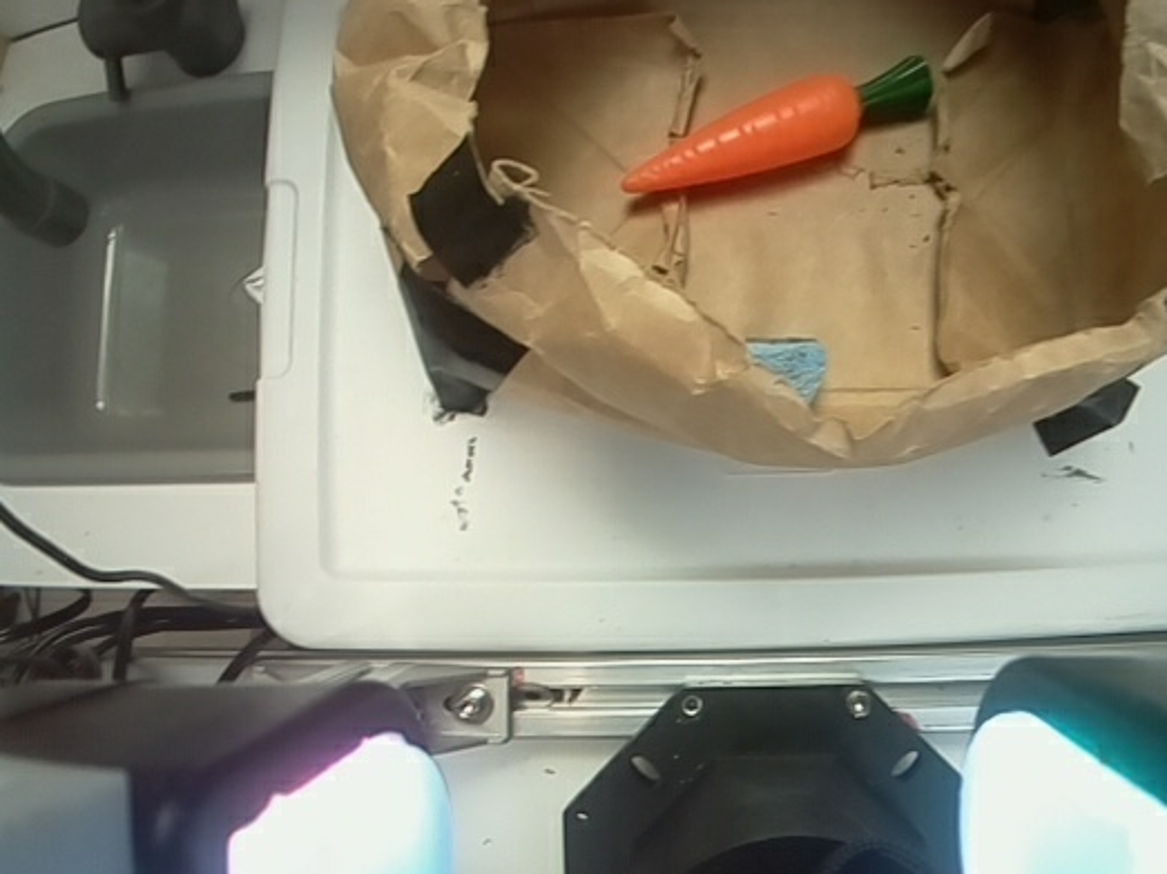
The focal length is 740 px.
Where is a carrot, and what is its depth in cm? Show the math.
Pixel: (811, 119)
Endpoints: (636, 168), (932, 83)
Size in the image = √((932 − 636)² + (168 − 83)²) = 308 px
Actual size ≈ 11.9 cm
Depth = focal length × actual size ÷ size in the image = 740 × 11.9 ÷ 308 = 28.6 cm
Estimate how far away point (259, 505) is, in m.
0.286
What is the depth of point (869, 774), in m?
0.248
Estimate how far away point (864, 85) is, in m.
0.277
